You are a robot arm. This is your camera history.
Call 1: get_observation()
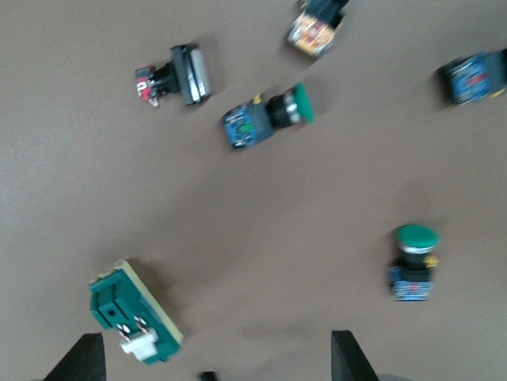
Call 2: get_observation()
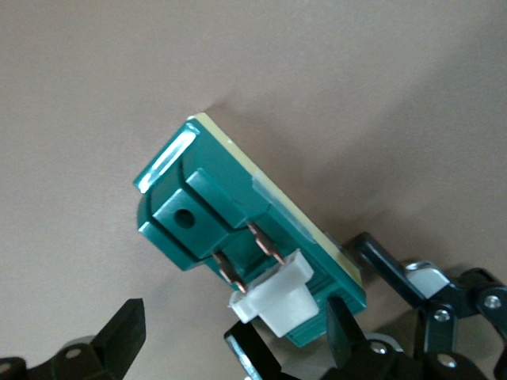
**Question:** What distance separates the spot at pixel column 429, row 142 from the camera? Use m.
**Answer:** 0.139 meters

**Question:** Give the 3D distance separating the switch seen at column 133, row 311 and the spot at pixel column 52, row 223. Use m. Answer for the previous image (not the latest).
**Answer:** 0.129 meters

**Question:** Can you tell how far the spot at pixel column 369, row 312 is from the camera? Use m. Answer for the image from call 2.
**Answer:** 0.176 meters

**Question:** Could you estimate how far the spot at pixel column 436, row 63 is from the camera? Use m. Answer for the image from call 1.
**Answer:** 0.350 meters

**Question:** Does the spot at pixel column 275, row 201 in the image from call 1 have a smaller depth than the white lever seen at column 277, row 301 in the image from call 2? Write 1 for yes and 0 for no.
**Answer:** 0

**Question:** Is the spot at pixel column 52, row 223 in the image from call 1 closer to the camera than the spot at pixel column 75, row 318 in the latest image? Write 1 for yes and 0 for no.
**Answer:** 0

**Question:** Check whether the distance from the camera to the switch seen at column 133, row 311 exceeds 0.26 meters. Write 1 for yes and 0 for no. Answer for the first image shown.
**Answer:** 1

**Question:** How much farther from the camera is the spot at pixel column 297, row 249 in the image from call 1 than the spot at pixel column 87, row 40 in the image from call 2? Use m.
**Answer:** 0.268 meters

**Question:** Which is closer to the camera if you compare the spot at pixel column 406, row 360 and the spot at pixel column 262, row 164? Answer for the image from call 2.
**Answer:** the spot at pixel column 406, row 360

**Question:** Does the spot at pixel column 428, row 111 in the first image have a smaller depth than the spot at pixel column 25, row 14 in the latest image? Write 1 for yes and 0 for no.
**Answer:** 0

